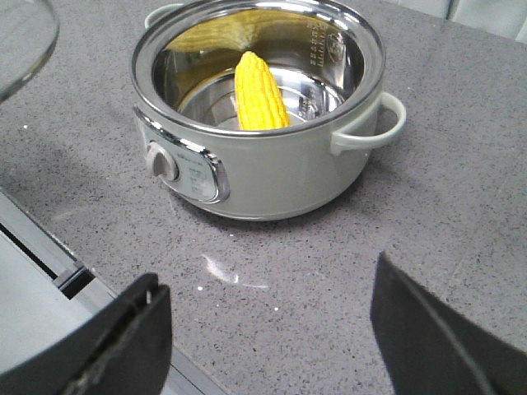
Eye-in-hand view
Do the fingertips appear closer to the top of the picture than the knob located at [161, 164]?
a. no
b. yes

a. no

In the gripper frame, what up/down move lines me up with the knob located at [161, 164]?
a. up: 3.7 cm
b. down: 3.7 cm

b. down: 3.7 cm

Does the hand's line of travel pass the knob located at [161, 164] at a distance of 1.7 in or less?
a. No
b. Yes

a. No

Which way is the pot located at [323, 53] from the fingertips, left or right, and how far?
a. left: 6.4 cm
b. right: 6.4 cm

b. right: 6.4 cm

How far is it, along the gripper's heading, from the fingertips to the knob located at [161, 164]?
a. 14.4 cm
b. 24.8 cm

b. 24.8 cm

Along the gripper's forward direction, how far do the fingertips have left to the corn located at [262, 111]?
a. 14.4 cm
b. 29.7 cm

b. 29.7 cm

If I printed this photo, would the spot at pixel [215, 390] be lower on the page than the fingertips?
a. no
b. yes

b. yes

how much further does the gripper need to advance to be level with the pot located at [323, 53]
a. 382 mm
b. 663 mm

a. 382 mm

